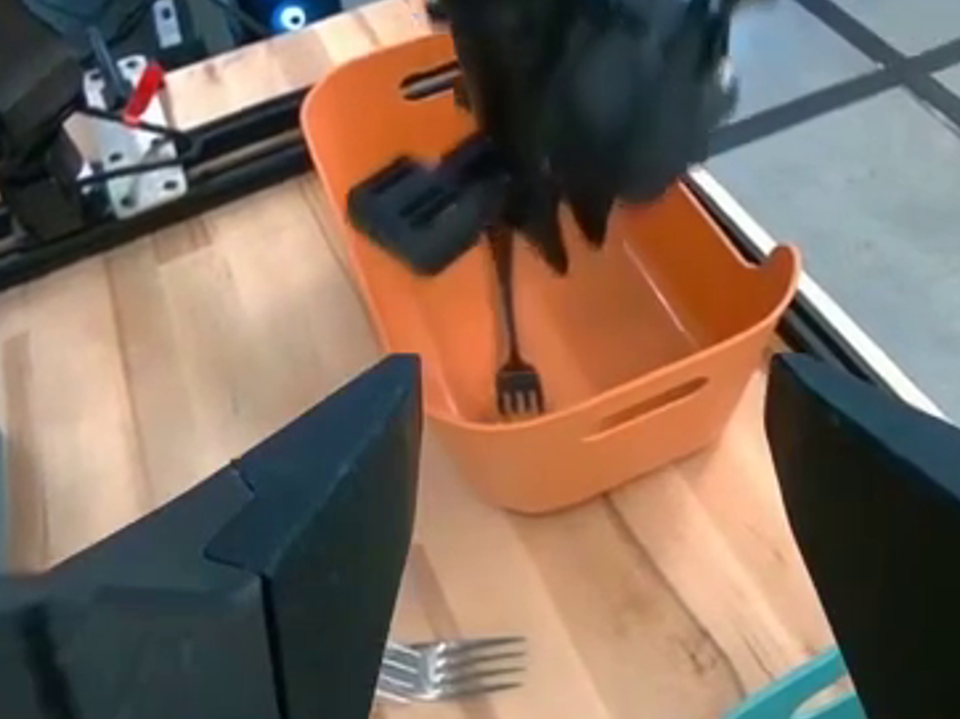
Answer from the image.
- In a 1x2 grid whose cells are indexed by increasing x, which cell contains the orange bin located at x=648, y=327, column 0 or column 1?
- column 1
- If you convert top-origin pixel y to y-up coordinates using y' = height - y, which has the smaller y', the thin black utensil located at x=518, y=378 or the silver utensil located at x=446, y=669?
- the silver utensil
